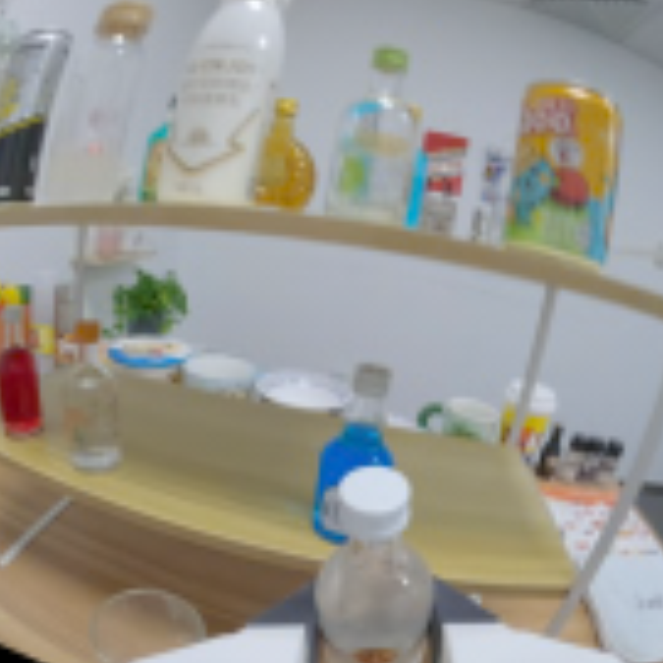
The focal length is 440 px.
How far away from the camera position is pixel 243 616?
313 mm

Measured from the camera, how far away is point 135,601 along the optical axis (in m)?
0.177

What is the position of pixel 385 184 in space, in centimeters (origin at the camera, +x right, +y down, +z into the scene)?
(2.3, -6.7, 18.5)

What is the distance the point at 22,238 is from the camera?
1.032 m

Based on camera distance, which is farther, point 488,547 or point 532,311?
point 532,311

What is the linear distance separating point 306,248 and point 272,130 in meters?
1.735

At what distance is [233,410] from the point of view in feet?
1.233

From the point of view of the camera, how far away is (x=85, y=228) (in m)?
0.399

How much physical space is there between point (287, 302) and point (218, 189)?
1.890 m

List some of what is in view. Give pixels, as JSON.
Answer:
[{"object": "clear white-capped bottle", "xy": [375, 591]}, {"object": "empty glass", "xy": [144, 626]}]

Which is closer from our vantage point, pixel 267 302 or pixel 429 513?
pixel 429 513

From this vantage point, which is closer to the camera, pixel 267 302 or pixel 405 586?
pixel 405 586

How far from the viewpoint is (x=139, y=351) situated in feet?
2.161

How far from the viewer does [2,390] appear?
24.5 cm

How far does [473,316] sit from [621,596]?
5.616 ft

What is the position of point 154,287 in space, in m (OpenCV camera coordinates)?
(-0.621, -0.165, 1.417)

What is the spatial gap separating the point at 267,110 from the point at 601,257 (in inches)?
7.12

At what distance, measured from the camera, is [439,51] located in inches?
67.95
